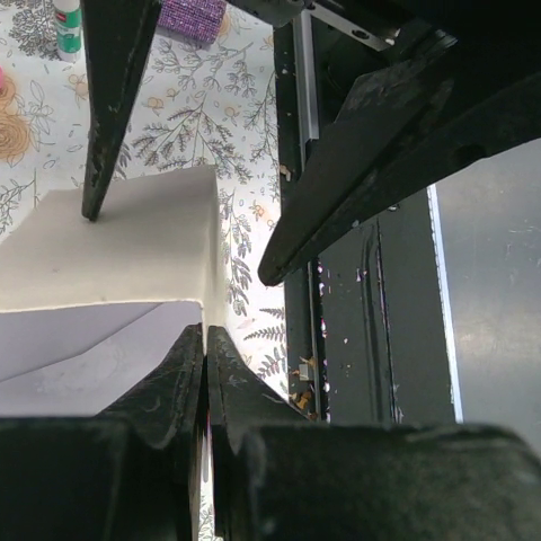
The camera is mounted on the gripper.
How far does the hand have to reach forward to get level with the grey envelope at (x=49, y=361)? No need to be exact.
~10 cm
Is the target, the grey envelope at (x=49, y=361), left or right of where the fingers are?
left
